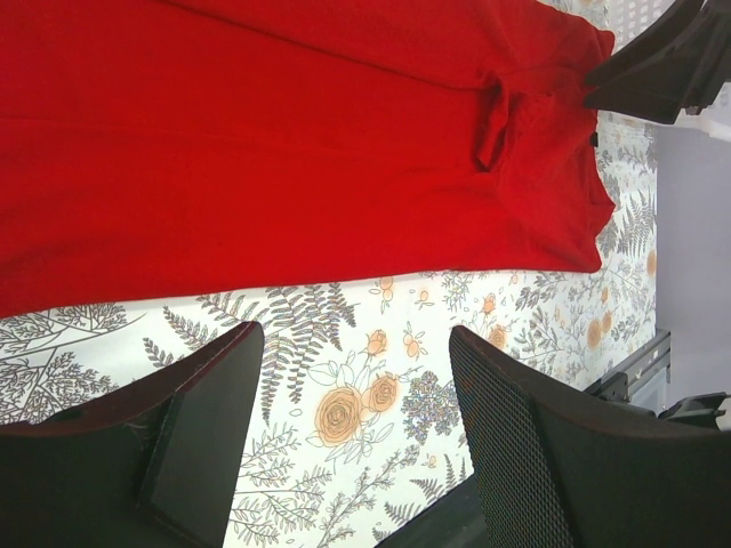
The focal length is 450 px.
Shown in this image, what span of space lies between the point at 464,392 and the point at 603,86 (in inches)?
16.30

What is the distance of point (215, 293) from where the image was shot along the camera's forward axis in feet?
0.797

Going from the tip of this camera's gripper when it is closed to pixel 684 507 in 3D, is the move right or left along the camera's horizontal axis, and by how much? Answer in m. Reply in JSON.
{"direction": "right", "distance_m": 0.036}

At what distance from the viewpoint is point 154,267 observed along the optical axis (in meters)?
0.215

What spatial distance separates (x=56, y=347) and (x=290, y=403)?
0.433 feet

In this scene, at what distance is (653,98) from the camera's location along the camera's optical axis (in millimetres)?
406

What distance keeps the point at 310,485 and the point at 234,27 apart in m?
0.278

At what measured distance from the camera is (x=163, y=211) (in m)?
0.217

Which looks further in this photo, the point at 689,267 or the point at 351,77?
the point at 689,267

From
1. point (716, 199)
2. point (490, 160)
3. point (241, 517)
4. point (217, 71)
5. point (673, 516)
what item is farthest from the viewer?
point (716, 199)

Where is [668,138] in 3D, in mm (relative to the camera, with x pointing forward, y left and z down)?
(678, -478, -214)

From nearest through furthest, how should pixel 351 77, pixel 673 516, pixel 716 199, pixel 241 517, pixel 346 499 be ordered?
pixel 673 516 < pixel 241 517 < pixel 351 77 < pixel 346 499 < pixel 716 199

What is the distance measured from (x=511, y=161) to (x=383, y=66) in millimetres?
151

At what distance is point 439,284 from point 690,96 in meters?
0.284

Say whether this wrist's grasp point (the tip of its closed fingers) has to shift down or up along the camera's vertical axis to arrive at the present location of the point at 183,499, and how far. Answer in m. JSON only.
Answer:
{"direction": "down", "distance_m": 0.024}

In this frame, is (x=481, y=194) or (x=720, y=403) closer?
(x=481, y=194)

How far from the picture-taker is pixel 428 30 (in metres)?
0.326

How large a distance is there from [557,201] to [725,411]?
0.284m

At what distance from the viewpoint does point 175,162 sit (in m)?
0.221

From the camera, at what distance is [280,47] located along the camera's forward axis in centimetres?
25.5

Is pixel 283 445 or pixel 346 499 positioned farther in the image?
pixel 346 499

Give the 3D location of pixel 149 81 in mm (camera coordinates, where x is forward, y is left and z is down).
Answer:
(212, 99, -94)

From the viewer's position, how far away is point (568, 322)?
515 millimetres

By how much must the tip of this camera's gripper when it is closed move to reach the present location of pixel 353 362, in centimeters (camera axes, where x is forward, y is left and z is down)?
(16.0, 0.1, 4.0)

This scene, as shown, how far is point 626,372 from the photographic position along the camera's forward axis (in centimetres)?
63.8

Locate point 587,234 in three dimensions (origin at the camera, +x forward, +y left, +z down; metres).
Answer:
(0.503, -0.261, -0.049)

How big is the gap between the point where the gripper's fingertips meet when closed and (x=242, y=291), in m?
0.122
